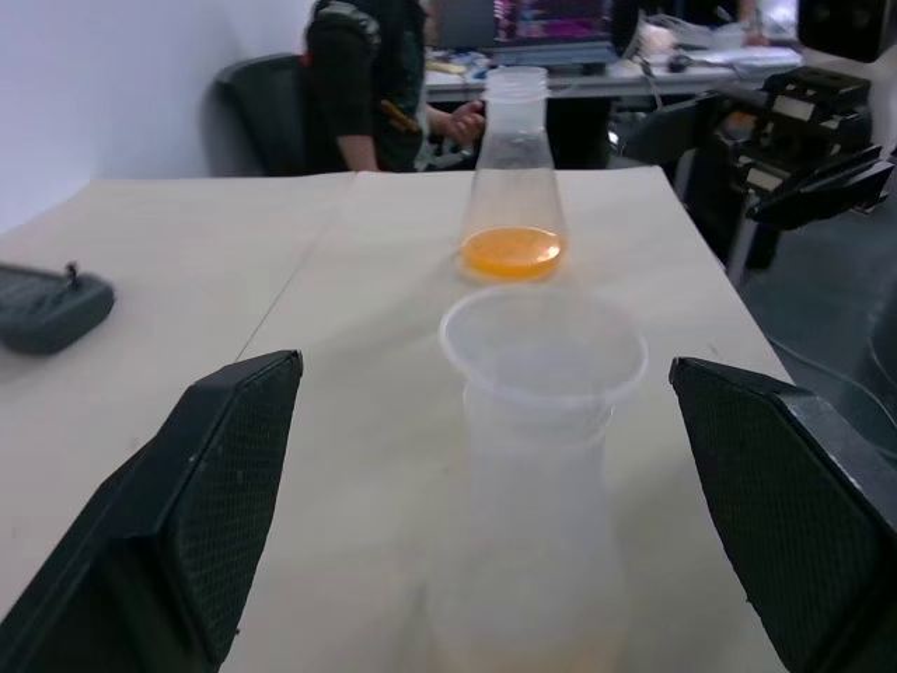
Along the viewing direction, how far away is the orange liquid, in millimetres? Digits only.
492

The orange liquid, length end to end, in millimetres? Digits only.
91

